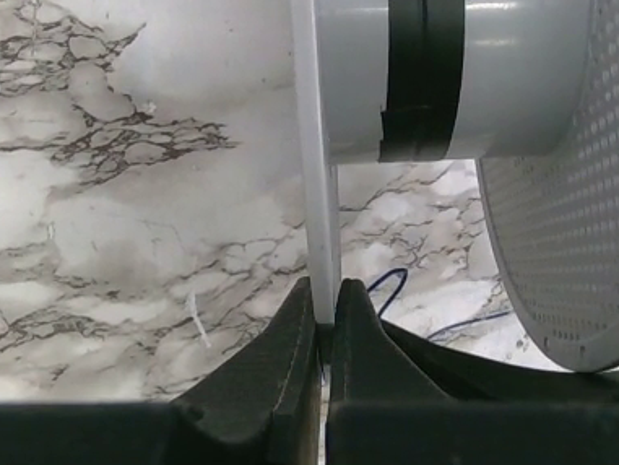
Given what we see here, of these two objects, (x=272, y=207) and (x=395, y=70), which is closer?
(x=395, y=70)

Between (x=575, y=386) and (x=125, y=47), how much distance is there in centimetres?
19.7

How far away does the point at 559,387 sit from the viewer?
0.514 ft

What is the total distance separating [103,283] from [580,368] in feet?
0.606

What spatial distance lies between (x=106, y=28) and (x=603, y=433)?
0.245 metres

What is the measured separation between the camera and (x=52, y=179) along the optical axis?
24.6 cm

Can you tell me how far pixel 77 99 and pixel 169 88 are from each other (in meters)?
0.035

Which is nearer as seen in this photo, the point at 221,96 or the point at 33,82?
the point at 33,82

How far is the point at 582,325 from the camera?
14.8 cm

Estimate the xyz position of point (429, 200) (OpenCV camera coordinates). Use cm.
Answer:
(6.0, -1.6, 31.6)

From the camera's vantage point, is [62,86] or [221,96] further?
[221,96]

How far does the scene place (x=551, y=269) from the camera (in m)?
0.164

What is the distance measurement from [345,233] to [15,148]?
0.141 m

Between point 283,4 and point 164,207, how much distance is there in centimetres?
9.8

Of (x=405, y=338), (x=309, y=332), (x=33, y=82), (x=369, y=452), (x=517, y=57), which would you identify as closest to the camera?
(x=369, y=452)

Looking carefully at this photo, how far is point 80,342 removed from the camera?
10.31 inches

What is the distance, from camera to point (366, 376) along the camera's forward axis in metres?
0.088

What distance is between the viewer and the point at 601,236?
0.448 ft

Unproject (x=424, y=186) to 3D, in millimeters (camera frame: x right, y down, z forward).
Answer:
(57, -23, 313)

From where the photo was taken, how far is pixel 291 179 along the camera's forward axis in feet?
0.932

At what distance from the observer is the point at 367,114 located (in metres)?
0.146

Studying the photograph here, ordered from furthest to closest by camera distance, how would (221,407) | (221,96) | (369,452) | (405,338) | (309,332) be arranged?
(221,96) → (405,338) → (309,332) → (221,407) → (369,452)

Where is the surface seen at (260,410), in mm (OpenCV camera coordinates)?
(-6, 21, 75)
